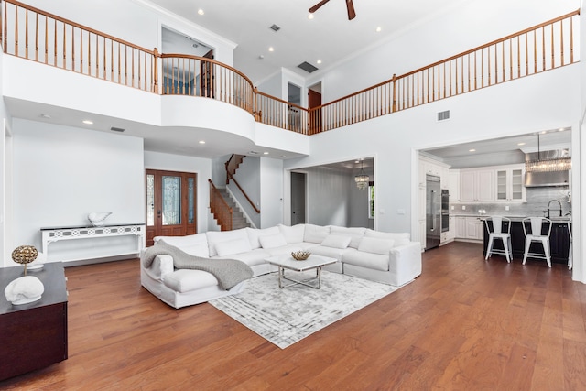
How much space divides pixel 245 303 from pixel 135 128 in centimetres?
439

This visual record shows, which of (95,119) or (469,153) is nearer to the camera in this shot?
(95,119)

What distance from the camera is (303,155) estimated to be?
8.79 meters

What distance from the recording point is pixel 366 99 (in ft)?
26.0

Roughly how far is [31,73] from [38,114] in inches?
34.8

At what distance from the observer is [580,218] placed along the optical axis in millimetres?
4250

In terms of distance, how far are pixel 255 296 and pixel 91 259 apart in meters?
4.40

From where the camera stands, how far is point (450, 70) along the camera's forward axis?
6031 mm

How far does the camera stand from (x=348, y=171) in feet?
37.0

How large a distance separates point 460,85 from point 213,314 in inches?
275

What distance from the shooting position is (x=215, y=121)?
551cm

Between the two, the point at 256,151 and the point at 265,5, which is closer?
the point at 265,5

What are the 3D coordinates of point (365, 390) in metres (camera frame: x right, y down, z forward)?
(0.52, 1.40, 1.93)

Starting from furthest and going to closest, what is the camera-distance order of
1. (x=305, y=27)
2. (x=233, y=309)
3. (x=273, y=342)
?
(x=305, y=27)
(x=233, y=309)
(x=273, y=342)

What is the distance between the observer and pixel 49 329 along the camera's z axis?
2.03 m

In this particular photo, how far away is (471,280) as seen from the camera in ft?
15.0

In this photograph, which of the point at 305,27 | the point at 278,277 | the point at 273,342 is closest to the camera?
the point at 273,342

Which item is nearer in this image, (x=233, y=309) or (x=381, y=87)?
(x=233, y=309)

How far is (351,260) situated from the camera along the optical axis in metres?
4.80

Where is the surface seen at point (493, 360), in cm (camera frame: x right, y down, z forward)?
(171, 140, 229)

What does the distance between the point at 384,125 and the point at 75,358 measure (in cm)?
697

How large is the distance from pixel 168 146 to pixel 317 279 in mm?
5399

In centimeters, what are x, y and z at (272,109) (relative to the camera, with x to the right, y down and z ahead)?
(-65, -270, 848)
